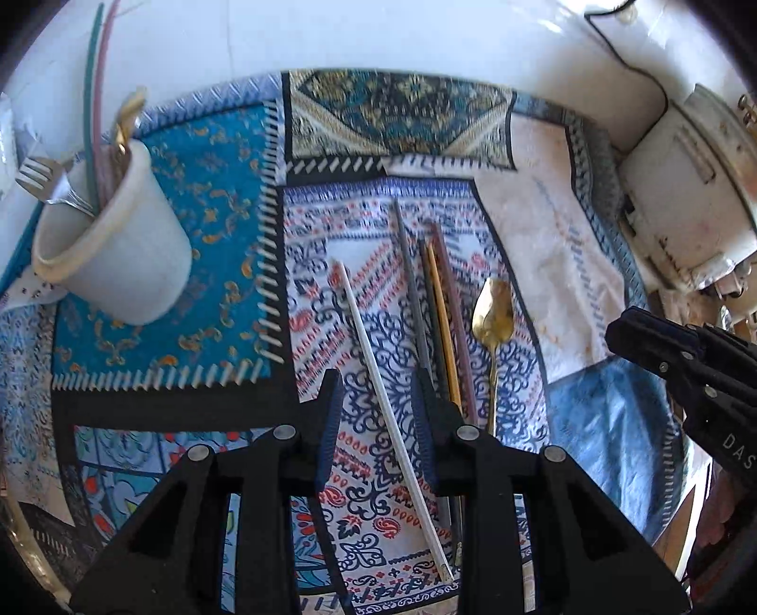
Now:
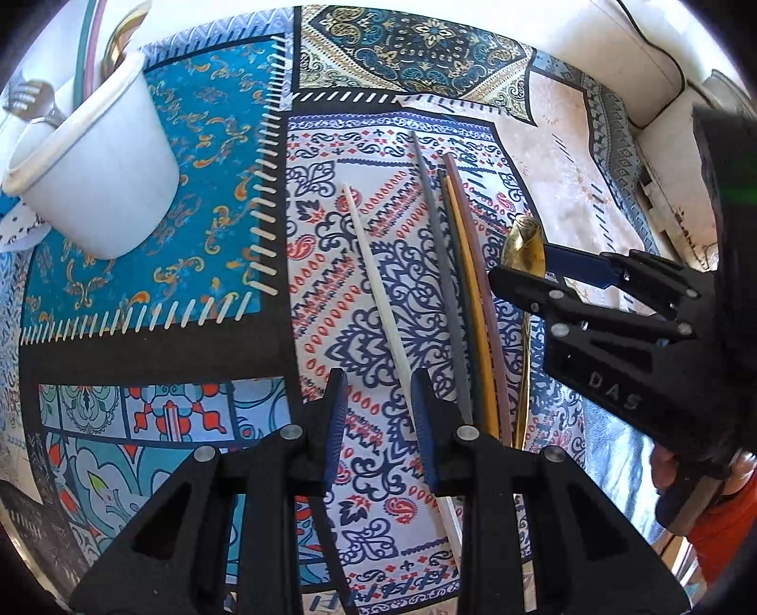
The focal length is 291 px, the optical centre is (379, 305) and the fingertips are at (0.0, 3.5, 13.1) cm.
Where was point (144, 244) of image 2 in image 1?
[167, 315]
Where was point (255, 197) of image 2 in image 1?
[260, 275]
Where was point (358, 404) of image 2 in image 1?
[350, 446]
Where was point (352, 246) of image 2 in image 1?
[342, 319]
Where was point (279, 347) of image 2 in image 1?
[287, 404]
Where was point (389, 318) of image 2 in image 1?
[374, 377]
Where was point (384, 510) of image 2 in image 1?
[373, 527]
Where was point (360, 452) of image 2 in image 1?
[352, 482]
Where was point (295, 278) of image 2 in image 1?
[297, 348]
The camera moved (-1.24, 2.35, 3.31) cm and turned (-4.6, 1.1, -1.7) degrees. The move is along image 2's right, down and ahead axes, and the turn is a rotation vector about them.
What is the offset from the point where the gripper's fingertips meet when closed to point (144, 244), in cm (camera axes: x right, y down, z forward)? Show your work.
Match in image 1: (167, 315)
Lens distortion: too large to triangulate
Estimated depth ≈ 12.3 cm
Right of the camera ≈ -13.4 cm
Down from the camera ≈ -3.4 cm
Offset = (right, down, depth) − fingertips = (-13.4, -3.4, 12.3) − (0.0, 3.5, 13.1) = (-13.4, -6.9, -0.8) cm
Between the fingers? no
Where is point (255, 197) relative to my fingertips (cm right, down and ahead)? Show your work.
Match in image 1: (260, 275)
Lens distortion: too large to triangulate
Estimated depth ≈ 14.4 cm
Right of the camera ≈ -6.9 cm
Down from the camera ≈ -6.0 cm
Offset = (right, down, depth) − fingertips = (-6.9, -6.0, 14.4) − (0.0, 3.5, 13.1) = (-6.9, -9.5, 1.3) cm
Between the fingers? no
